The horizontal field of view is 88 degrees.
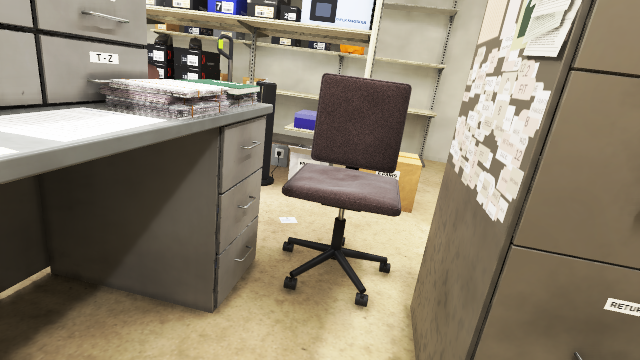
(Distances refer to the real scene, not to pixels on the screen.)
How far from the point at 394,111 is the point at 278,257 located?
2.959 ft

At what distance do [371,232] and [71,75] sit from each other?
65.50 inches

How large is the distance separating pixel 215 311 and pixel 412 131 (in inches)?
142.00

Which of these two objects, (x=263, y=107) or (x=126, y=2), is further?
(x=263, y=107)

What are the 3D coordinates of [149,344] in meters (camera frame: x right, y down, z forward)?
(-0.545, 0.526, 1.060)

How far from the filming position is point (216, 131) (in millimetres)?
1017

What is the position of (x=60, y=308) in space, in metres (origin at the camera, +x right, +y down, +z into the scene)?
(-0.904, 0.447, 1.154)

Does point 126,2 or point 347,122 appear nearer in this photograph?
point 126,2

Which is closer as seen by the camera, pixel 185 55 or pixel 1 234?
pixel 1 234

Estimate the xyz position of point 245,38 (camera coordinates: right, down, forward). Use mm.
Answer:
(-978, -1858, 4352)

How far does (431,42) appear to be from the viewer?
3.95m

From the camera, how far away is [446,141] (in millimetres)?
4233

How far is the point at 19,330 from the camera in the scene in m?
1.05

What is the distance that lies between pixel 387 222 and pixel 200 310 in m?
1.36

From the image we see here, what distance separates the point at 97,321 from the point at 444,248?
46.16 inches

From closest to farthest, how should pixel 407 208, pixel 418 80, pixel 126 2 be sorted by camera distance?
1. pixel 126 2
2. pixel 407 208
3. pixel 418 80

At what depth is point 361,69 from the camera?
4186mm

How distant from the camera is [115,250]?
122.5cm

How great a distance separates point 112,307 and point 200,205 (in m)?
0.52

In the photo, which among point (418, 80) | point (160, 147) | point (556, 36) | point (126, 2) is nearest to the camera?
point (556, 36)

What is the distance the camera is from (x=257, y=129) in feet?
4.27

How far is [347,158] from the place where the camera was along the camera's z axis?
5.371ft

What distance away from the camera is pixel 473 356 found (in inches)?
27.32
